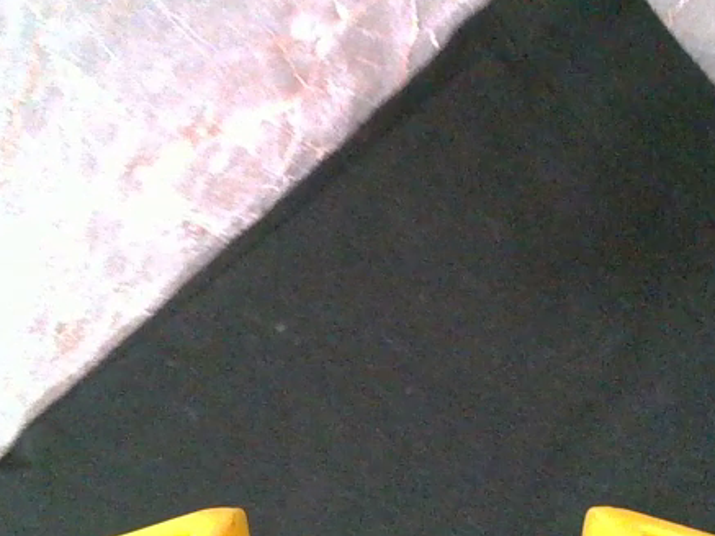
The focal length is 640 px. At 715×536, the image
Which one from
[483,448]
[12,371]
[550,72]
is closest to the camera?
[550,72]

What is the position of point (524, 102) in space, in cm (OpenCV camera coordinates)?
(3.2, -3.2, 12.2)

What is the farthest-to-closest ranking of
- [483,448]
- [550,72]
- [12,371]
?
[12,371] → [483,448] → [550,72]

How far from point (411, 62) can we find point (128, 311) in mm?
99

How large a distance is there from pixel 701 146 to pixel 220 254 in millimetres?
107

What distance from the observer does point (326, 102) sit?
0.138m

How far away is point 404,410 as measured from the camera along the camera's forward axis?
14.7 cm

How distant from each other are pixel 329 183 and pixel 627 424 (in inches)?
3.20

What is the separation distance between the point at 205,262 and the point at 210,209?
0.043 feet

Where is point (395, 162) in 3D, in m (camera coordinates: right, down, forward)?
(0.008, -0.022, 0.135)

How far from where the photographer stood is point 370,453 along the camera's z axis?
0.154 meters

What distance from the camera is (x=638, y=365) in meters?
0.123

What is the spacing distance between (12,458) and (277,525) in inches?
3.74

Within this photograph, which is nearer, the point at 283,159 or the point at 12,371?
the point at 283,159

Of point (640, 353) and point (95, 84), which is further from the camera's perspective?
point (95, 84)

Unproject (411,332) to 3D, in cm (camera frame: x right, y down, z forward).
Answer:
(1.2, 1.4, 14.2)

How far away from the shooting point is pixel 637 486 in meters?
0.129

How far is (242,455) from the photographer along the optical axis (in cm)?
17.0

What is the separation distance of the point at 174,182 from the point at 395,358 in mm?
68

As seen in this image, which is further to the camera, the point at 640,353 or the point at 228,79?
the point at 228,79

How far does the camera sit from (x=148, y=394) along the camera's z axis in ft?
0.584

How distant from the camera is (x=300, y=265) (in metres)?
0.150

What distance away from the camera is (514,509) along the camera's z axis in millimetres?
142
